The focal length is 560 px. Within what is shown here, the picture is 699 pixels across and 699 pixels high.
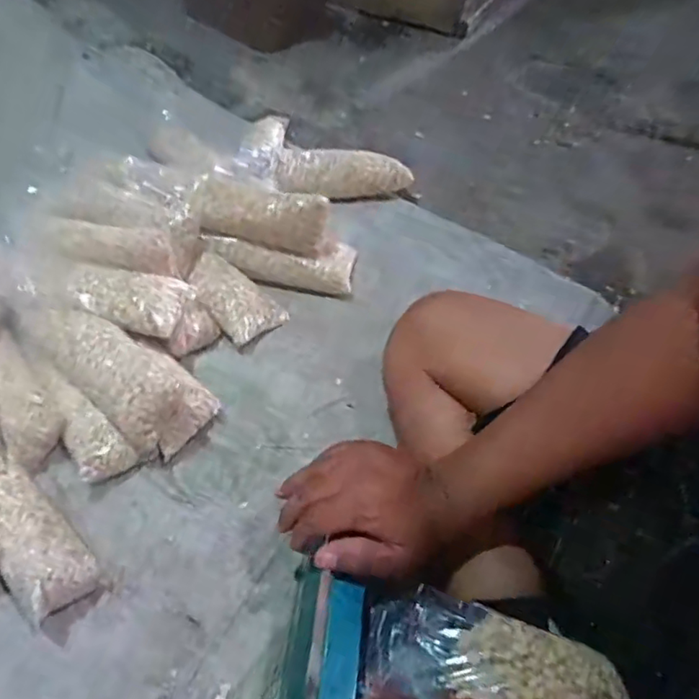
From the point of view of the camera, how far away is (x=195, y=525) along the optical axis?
0.58 metres

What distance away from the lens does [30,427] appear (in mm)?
568

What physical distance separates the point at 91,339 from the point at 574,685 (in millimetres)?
546

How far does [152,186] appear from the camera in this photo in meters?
0.81

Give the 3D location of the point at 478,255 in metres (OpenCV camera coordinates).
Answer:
(0.176, -0.131, 0.867)

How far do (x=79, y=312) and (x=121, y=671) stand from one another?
1.282 ft

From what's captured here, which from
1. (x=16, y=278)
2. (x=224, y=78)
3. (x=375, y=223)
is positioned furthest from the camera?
(x=224, y=78)

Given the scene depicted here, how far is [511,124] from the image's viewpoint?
1.17 metres

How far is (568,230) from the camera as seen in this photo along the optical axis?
3.185 ft

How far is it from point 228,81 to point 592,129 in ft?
2.31

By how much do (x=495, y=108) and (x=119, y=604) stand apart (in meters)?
1.09

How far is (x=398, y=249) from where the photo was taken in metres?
0.86

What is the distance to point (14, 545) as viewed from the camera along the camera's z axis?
1.563 ft

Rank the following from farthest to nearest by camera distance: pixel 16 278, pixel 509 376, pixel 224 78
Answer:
pixel 224 78
pixel 16 278
pixel 509 376

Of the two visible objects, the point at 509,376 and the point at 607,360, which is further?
the point at 509,376

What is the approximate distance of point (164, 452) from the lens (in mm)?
618

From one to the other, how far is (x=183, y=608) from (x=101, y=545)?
11.0cm

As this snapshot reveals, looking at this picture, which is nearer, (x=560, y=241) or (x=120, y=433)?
(x=120, y=433)

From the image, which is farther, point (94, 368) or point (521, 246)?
point (521, 246)

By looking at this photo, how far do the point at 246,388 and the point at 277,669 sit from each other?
31.5 cm

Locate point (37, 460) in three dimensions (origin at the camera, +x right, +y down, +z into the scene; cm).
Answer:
(-34.5, 12.3, 56.6)

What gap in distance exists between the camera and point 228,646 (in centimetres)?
50.4

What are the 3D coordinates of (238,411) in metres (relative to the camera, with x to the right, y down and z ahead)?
(-0.137, 0.076, 0.661)
